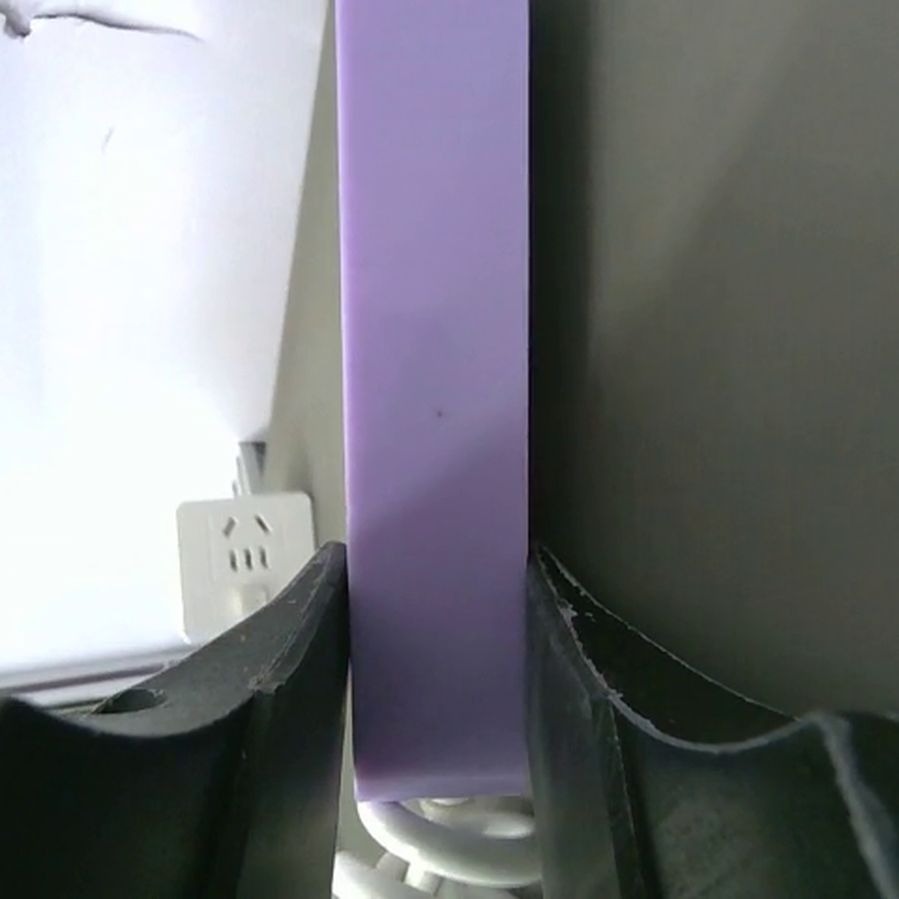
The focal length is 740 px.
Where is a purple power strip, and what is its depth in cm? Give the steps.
Pixel: (433, 70)
Opposite edges: (345, 399), (527, 399)
Span in the image = 527 - 345 = 182 px
True span ≈ 3.1 cm
Depth = focal length * true span / span in the image = 740 * 3.1 / 182 = 12.6 cm
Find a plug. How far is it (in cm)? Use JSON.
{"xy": [242, 544], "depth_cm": 32.0}
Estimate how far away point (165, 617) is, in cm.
67.3
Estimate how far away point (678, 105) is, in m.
0.105
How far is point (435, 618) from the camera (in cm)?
12.7
